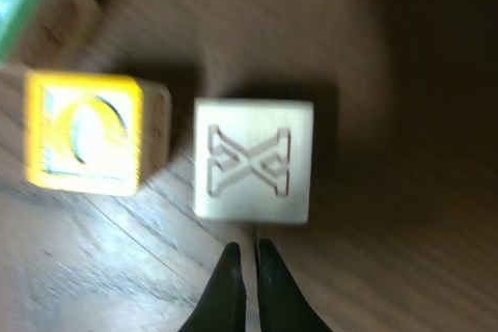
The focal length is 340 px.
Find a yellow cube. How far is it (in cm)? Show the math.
Position in the image: (97, 114)
Opposite edges: (27, 130), (168, 138)
Apparent span = sqrt((168 - 27)**2 + (138 - 130)**2) = 141 px
True span ~ 3.8 cm
Depth = focal length * true span / apparent span = 340 * 3.8 / 141 = 9.2 cm
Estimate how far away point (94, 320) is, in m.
0.124
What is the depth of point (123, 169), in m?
0.086
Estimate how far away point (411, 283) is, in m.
0.116
